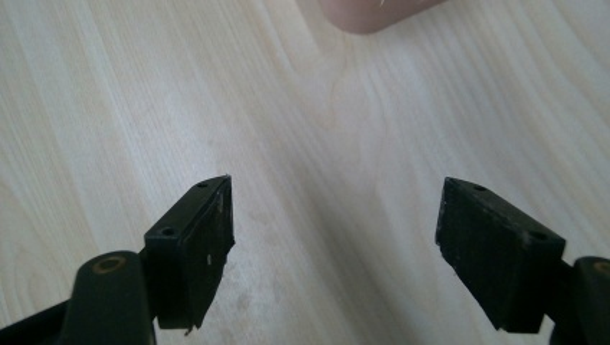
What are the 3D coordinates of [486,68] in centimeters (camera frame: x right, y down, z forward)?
(8.6, -4.9, 14.6)

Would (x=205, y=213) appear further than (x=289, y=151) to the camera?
No

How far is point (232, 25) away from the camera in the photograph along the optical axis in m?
0.156

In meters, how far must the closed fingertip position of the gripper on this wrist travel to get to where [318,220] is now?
0.038

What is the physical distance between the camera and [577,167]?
0.140m

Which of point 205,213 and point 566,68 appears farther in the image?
point 566,68

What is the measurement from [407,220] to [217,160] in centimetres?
9.4

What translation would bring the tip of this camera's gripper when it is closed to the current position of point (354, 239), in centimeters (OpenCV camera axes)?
(1.4, 2.5, 3.2)

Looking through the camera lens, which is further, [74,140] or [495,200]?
[74,140]

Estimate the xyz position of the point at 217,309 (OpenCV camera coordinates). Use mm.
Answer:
(-41, 65, 146)

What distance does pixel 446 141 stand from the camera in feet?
0.475

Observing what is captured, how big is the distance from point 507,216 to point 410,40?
10.7 cm

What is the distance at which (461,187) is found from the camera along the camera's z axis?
3.39 inches

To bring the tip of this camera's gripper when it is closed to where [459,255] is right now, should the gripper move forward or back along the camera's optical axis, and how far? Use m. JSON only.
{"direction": "back", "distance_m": 0.026}

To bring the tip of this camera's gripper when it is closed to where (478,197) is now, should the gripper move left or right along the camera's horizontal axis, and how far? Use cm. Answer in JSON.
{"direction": "right", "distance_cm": 3.6}

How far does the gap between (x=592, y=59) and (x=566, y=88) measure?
0.018 m

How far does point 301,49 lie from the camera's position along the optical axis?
0.152 m

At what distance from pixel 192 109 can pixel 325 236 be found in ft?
0.294

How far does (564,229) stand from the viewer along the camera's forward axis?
0.457 ft

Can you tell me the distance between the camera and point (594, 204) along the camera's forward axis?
138 mm

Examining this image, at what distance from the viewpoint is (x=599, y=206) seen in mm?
138

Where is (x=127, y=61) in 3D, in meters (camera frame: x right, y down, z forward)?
(-0.090, -0.056, 0.158)

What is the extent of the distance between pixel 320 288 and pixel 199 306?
0.265 ft

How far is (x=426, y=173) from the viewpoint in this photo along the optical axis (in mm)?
144

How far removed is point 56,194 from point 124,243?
4.3 cm
